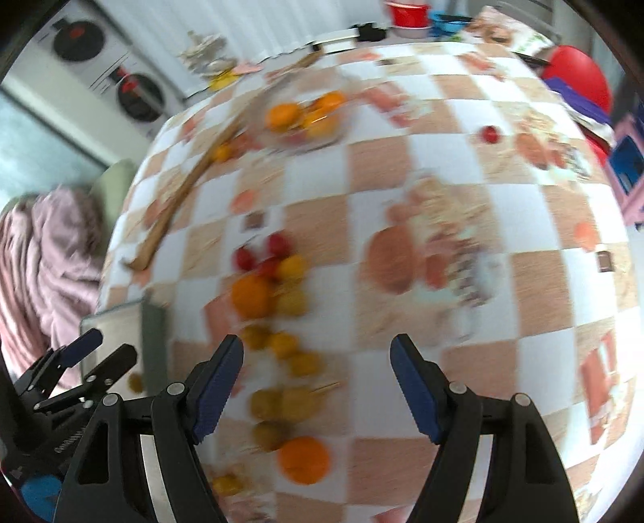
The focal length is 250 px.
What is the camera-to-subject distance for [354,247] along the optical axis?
0.639 feet

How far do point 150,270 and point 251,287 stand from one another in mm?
198

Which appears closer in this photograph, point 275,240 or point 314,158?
point 275,240

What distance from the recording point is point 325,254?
7.94 inches

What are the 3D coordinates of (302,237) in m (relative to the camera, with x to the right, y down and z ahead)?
(-0.011, -0.033, 0.213)

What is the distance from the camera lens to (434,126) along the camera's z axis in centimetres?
20.3

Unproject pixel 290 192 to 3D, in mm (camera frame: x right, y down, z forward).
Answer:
(-25, -80, 232)

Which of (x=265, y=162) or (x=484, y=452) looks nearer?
(x=484, y=452)

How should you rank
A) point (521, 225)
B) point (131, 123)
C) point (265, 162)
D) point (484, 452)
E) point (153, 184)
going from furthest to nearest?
point (131, 123) → point (153, 184) → point (265, 162) → point (521, 225) → point (484, 452)

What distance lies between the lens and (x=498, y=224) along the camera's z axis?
0.159 meters

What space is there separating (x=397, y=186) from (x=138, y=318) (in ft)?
1.082

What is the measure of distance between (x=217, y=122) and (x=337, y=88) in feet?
0.718

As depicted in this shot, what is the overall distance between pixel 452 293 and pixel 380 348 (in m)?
0.066

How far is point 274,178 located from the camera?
24.5 centimetres

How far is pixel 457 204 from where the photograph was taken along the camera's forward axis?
0.176 metres

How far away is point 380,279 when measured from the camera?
18.1cm

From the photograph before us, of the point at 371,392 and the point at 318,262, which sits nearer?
the point at 371,392

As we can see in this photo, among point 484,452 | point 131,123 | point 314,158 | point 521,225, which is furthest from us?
point 131,123

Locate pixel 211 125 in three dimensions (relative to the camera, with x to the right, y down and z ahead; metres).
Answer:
(-0.176, -0.252, 0.335)

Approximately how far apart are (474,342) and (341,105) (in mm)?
245

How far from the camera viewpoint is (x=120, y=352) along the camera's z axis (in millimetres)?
138

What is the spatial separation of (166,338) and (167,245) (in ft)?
0.393

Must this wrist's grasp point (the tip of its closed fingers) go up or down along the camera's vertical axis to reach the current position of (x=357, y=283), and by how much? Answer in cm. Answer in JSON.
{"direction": "up", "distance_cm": 3.0}

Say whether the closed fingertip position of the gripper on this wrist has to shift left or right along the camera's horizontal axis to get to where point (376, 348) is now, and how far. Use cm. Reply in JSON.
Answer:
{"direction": "right", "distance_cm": 4.2}

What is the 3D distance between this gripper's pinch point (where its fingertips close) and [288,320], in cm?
7.0

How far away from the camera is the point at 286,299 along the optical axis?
6.91 inches

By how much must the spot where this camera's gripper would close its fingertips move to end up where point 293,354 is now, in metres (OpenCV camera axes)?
(-0.017, 0.021, 0.043)
